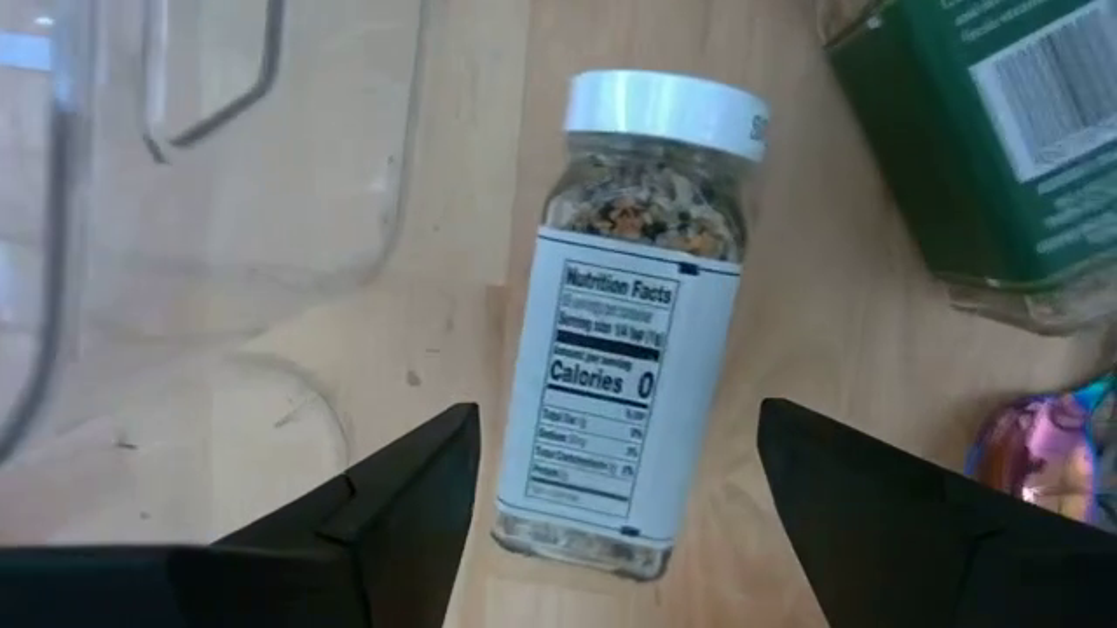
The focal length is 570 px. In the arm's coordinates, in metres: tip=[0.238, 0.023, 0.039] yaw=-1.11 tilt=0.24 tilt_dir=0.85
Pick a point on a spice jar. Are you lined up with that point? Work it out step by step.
Spice jar: at (627, 332)
Spot straight below the gripper: (615, 413)
Error right in the image ≈ 0.002 m
Error up in the image ≈ 0.016 m
Image right, in the arm's axes = (cos(yaw), sin(yaw)) = (cos(-1.11), sin(-1.11)) = (0.445, -0.896)
Image up, in the arm's axes = (-sin(yaw), cos(yaw)) = (0.896, 0.445)
Move = error right × image right + error up × image up = 0.002 × (0.445, -0.896) + 0.016 × (0.896, 0.445) = (0.015, 0.005) m
Target = tip + move = (0.238, 0.023) + (0.015, 0.005) = (0.253, 0.028) m
Distance to move = √(0.015² + 0.005²) = 0.016 m
Lined up (within 0.02 m)? 0.016 < 0.02, so yes
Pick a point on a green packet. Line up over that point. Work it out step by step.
Green packet: at (978, 140)
Spot straight below the gripper: (615, 413)
Error right in the image ≈ 0.064 m
Error up in the image ≈ 0.051 m
Image right, in the arm's axes = (cos(yaw), sin(yaw)) = (cos(-1.11), sin(-1.11)) = (0.445, -0.896)
Image up, in the arm's axes = (-sin(yaw), cos(yaw)) = (0.896, 0.445)
Move = error right × image right + error up × image up = 0.064 × (0.445, -0.896) + 0.051 × (0.896, 0.445) = (0.074, -0.035) m
Target = tip + move = (0.238, 0.023) + (0.074, -0.035) = (0.312, -0.012) m
Distance to move = √(0.074² + (-0.035)²) = 0.082 m
Lined up already (within 0.02 m)? 0.082 ≥ 0.02, so no
